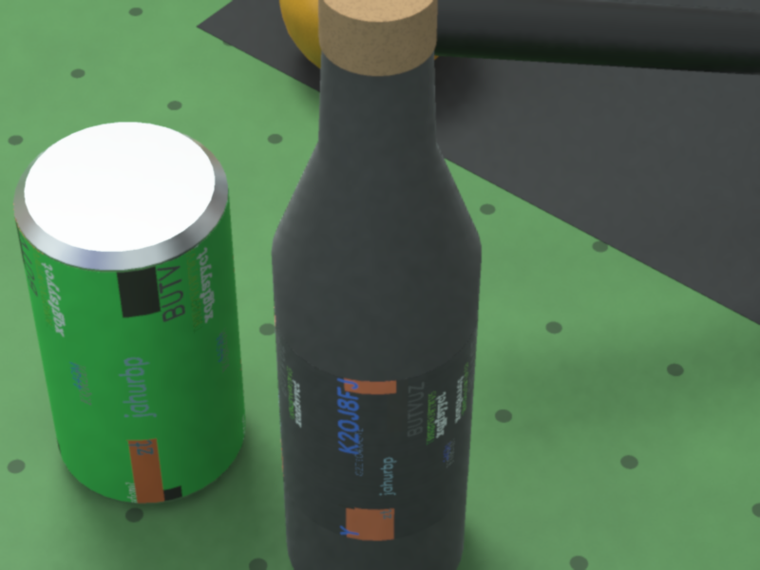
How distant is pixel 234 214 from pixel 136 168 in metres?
0.163

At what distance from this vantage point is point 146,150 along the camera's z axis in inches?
22.84

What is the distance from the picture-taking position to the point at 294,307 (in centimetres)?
51.6

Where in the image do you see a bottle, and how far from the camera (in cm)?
(376, 309), 50.4 cm

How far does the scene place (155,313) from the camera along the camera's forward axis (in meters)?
0.566

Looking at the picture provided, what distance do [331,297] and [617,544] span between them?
174 mm

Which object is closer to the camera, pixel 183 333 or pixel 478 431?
pixel 183 333

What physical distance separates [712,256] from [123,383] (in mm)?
254

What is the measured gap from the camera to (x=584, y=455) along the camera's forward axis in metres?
0.652

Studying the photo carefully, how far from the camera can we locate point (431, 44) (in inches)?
18.36

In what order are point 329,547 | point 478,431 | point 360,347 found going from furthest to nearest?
point 478,431 → point 329,547 → point 360,347

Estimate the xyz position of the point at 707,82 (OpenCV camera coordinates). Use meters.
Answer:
(0.140, -0.087, 0.794)

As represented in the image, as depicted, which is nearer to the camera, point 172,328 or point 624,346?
point 172,328

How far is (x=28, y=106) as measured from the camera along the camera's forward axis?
781 mm

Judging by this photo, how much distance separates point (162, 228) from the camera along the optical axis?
1.824 feet

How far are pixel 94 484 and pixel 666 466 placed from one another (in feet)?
0.651

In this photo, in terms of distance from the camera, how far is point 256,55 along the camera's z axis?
31.70 inches

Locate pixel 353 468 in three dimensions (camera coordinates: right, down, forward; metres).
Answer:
(-0.008, 0.055, 0.553)
